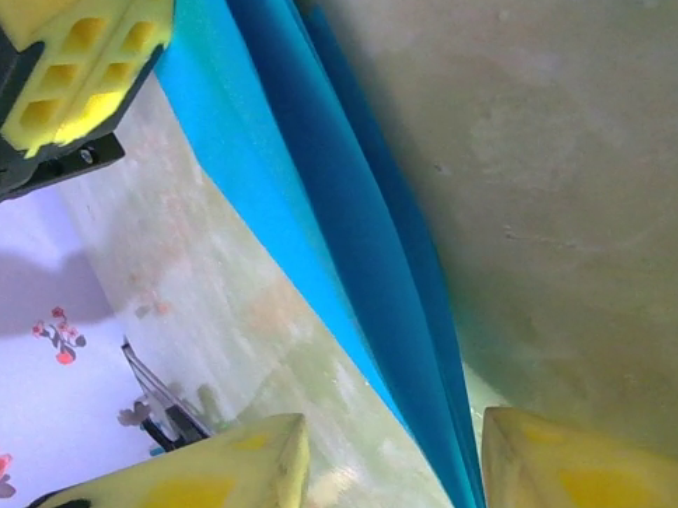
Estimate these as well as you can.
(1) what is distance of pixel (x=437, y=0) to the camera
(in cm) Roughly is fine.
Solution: Estimated at 7 cm.
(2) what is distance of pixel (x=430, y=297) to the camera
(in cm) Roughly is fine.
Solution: Close to 9 cm.
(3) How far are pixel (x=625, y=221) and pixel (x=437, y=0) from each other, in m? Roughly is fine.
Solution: ~0.04 m
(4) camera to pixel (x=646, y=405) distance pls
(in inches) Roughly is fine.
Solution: It's roughly 3 in from the lens.
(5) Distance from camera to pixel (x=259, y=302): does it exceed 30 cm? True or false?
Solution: false
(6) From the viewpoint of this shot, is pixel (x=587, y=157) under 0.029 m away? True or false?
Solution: false
